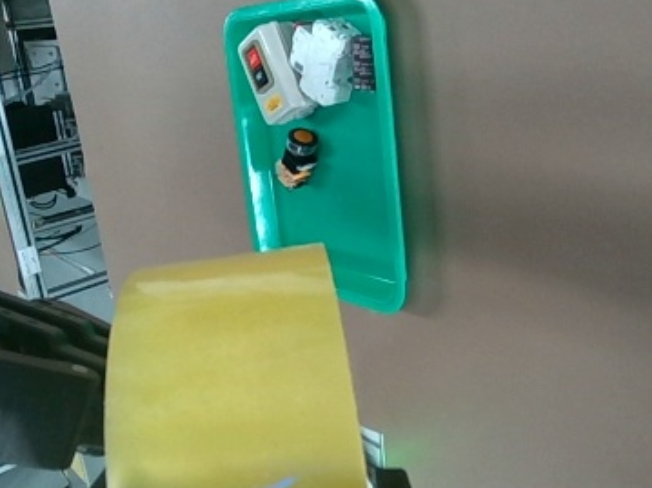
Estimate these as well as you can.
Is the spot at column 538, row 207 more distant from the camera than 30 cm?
Yes.
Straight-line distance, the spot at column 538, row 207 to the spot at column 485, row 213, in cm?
5.7 cm.
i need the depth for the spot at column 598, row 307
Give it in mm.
598 mm.
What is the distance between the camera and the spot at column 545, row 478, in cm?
69.5 cm.
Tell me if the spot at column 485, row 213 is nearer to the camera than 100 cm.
Yes.
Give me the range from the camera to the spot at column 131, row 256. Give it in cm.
132.1 cm.
